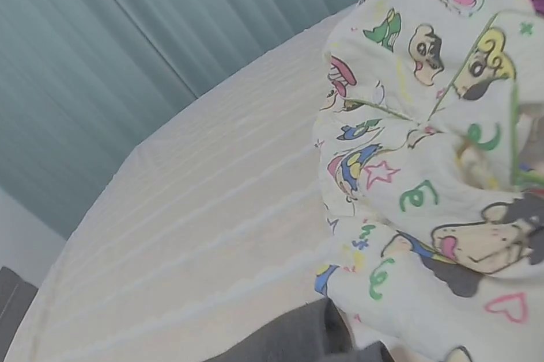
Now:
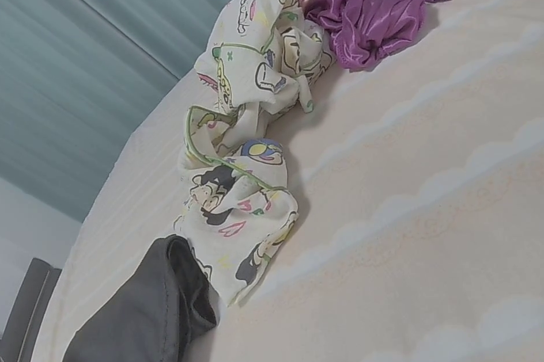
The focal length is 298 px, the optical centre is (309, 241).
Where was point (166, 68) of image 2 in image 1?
[186, 84]
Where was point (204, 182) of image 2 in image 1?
[511, 219]
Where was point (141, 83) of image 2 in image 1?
[154, 95]
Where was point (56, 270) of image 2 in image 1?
[28, 288]
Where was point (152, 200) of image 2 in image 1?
[205, 228]
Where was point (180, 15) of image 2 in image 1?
[209, 31]
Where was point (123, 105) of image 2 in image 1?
[129, 117]
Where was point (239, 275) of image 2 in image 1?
out of view
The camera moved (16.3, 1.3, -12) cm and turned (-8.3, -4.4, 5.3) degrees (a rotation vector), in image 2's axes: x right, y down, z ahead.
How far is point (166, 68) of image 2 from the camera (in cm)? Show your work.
Match in image 1: (186, 84)
Lens distortion: too large to triangulate
Depth ≈ 138.7 cm
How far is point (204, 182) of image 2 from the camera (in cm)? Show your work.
Match in image 1: (511, 219)
Lens distortion: too large to triangulate
Depth ≈ 21.4 cm
